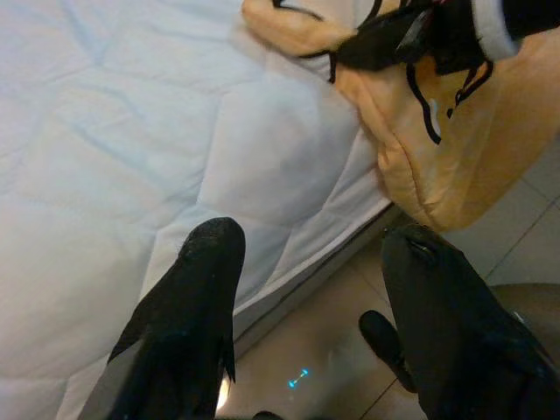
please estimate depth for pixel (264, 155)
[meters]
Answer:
approximately 0.272m
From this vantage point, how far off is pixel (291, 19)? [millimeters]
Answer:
approximately 269mm
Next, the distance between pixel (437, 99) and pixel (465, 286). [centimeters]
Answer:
approximately 25.0cm
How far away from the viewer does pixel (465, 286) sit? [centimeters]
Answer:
approximately 7.0cm
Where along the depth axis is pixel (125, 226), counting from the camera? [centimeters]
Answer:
approximately 23.8cm
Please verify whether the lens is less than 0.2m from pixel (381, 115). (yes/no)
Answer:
no
